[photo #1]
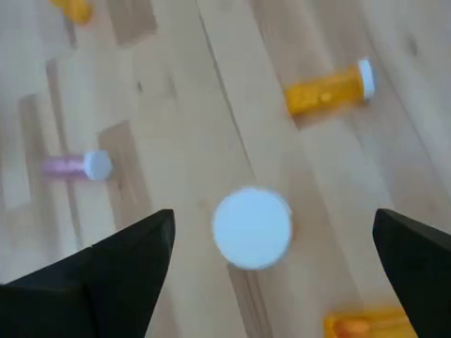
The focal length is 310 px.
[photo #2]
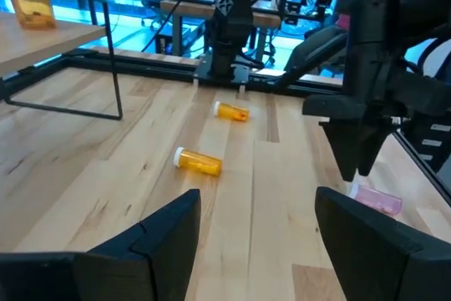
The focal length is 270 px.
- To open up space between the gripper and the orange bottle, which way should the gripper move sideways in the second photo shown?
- right
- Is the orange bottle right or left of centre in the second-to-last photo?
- right
